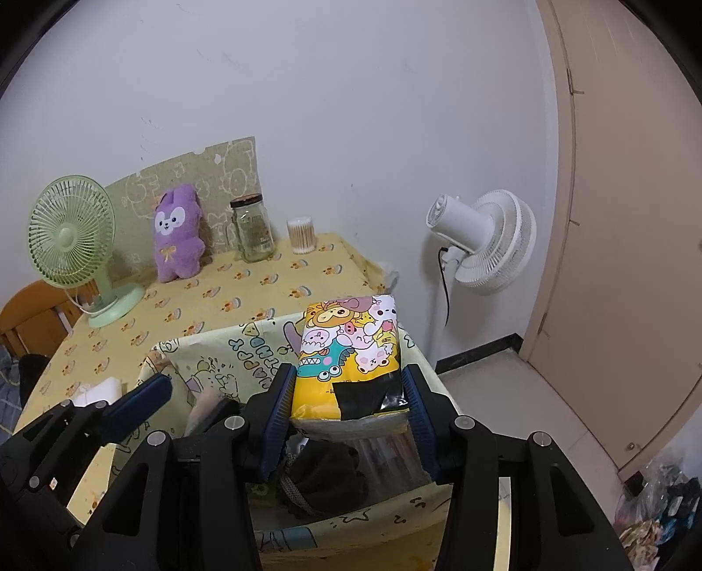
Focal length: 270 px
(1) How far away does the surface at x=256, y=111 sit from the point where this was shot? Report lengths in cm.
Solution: 49.3 cm
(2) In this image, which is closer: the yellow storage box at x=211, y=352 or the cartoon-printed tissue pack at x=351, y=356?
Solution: the cartoon-printed tissue pack
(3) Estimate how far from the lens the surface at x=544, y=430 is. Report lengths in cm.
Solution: 80.9 cm
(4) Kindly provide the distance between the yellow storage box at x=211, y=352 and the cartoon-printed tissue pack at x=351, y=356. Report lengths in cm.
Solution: 12.8 cm
